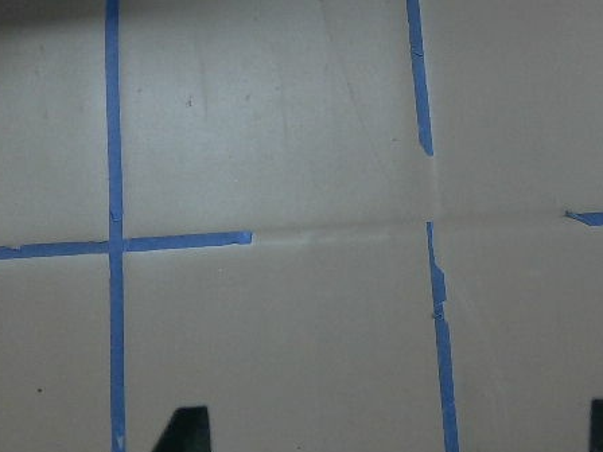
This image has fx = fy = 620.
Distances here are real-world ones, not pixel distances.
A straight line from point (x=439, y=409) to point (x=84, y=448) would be 10 inches long.
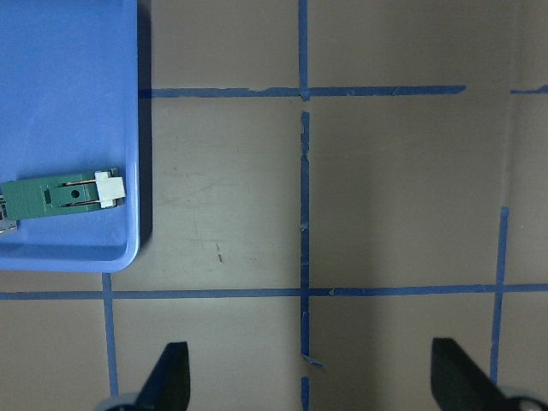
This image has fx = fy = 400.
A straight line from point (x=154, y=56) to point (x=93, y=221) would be 8 inches long.
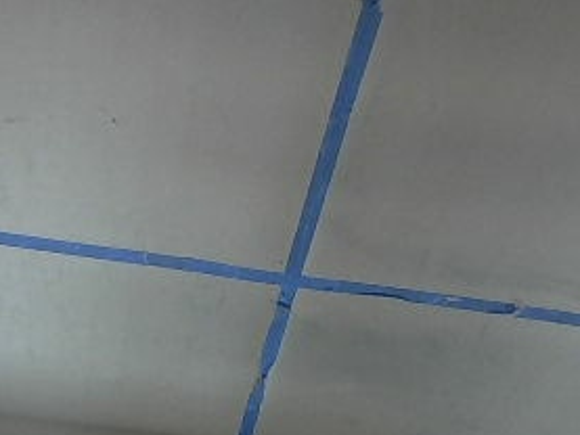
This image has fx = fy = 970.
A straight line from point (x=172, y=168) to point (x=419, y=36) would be 6 inches long.
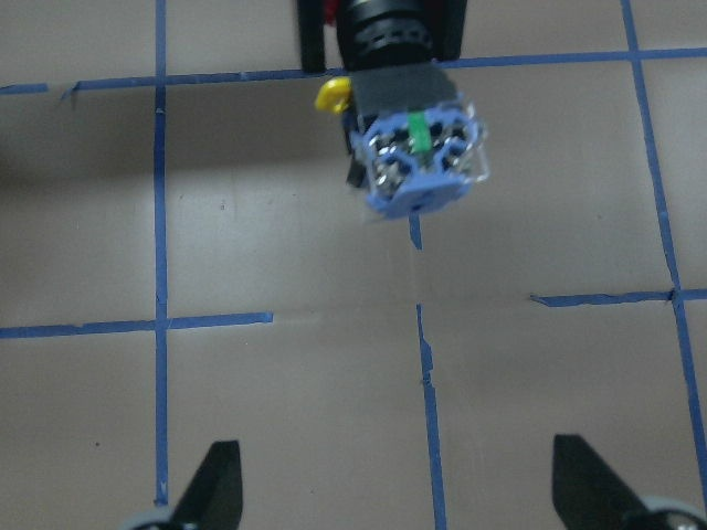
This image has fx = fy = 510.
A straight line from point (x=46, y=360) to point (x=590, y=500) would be 19 inches long.
